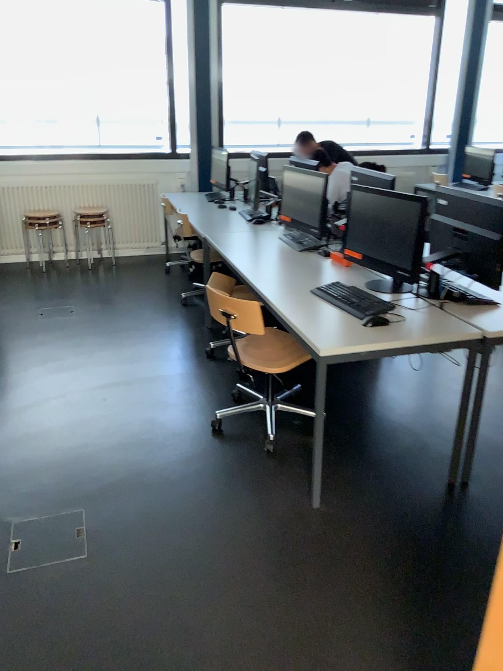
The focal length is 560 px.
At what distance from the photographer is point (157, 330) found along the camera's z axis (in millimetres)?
4164

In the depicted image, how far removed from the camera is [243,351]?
272cm

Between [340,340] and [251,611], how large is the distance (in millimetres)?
991

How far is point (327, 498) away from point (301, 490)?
0.12 metres

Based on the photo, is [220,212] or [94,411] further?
[220,212]

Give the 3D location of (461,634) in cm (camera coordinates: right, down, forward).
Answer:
(67, 97, 177)

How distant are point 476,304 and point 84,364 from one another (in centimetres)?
239

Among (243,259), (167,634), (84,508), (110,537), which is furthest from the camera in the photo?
(243,259)

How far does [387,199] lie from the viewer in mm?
2668

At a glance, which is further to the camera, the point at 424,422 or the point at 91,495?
the point at 424,422

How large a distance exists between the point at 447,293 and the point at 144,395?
1749 mm

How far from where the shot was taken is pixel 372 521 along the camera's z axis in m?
2.26

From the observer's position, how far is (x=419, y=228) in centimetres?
248

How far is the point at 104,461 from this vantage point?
262cm

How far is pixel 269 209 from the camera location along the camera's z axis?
435cm

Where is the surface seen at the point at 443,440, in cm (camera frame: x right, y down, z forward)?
(98, 57, 284)

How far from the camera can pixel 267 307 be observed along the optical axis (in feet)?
8.24

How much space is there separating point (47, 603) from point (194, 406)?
1.39m

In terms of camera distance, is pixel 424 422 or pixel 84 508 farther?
pixel 424 422

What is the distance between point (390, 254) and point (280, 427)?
1.04 meters

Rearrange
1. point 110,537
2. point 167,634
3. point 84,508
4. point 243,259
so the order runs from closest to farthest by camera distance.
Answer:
point 167,634, point 110,537, point 84,508, point 243,259

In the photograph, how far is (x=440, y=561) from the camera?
6.77 ft

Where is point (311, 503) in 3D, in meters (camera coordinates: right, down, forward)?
(0.26, 0.74, 2.35)
